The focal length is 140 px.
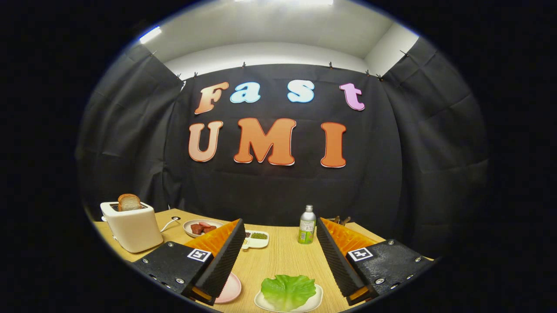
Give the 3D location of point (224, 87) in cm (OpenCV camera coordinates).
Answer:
(-47.7, -71.1, 96.3)

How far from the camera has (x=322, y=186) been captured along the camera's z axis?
0.811 meters

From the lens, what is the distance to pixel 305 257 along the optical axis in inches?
14.47

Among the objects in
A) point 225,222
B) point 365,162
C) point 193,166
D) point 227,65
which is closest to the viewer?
point 225,222

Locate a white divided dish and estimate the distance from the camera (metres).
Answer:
[257, 238], 0.489 metres

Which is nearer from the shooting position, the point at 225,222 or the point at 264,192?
the point at 225,222

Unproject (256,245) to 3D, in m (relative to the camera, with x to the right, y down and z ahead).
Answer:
(-0.096, 0.348, 0.433)

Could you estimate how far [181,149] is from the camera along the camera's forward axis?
939mm

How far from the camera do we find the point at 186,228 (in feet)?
1.539

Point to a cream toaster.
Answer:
(132, 228)

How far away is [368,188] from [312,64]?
1293 millimetres

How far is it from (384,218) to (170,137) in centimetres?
184.6

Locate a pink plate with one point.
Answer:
(231, 288)

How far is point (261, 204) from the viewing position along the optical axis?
82.8 cm

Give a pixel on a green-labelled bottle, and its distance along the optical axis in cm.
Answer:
(307, 225), 48.0 cm

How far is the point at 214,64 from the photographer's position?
3.572ft

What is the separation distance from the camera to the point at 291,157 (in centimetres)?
84.3

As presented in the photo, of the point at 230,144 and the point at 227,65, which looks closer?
the point at 230,144

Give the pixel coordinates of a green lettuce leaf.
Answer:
(288, 291)

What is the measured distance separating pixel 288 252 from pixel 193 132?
3.583ft

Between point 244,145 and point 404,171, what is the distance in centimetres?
112.8

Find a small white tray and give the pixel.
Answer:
(315, 301)

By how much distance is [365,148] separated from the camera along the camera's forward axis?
81.7 cm
